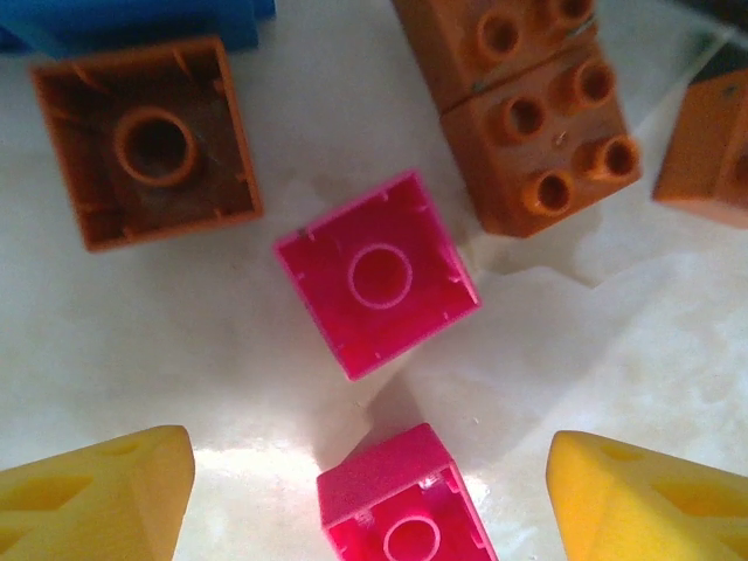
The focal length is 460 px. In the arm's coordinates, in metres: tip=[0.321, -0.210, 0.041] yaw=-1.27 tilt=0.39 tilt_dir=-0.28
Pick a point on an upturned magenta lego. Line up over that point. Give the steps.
Upturned magenta lego: at (403, 514)
Going straight down, the gripper lands at: (348, 405)
Error right in the image ≈ 0.008 m
Error up in the image ≈ -0.017 m
Image right, in the arm's axes = (cos(yaw), sin(yaw)) = (cos(-1.27), sin(-1.27)) = (0.296, -0.955)
Image up, in the arm's axes = (-sin(yaw), cos(yaw)) = (0.955, 0.296)
Move = error right · image right + error up · image up = 0.008 · (0.296, -0.955) + (-0.017) · (0.955, 0.296) = (-0.014, -0.013) m
Target = tip + move = (0.321, -0.210) + (-0.014, -0.013) = (0.307, -0.223) m
Length of the move = √((-0.014)² + (-0.013)²) = 0.019 m
Lined up already (within 0.02 m)? 0.019 < 0.02, so yes
